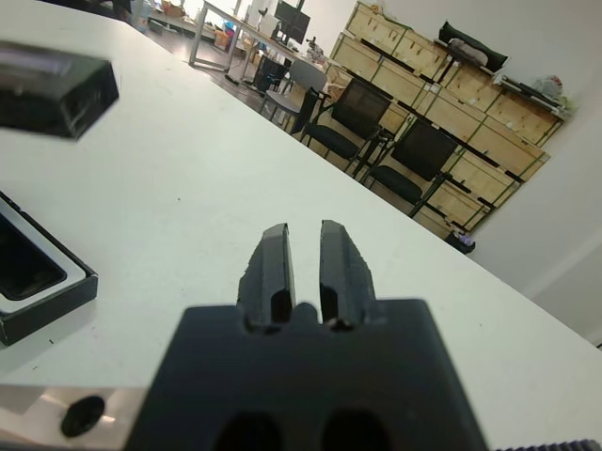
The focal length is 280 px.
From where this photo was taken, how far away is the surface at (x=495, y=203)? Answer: 263.3 cm
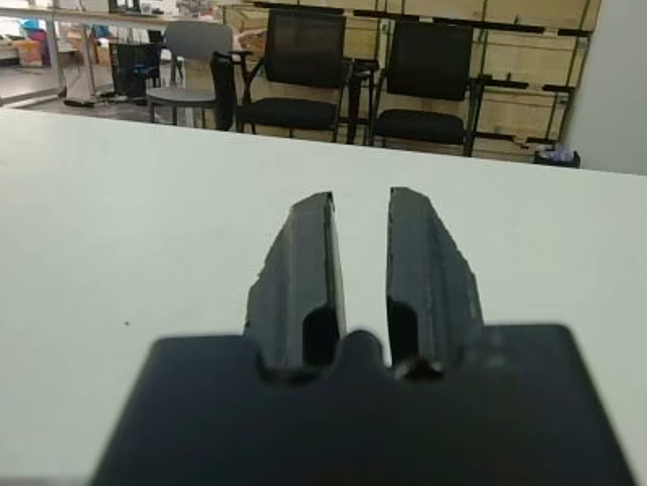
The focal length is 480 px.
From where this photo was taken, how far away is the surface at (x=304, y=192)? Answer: 45.7 cm
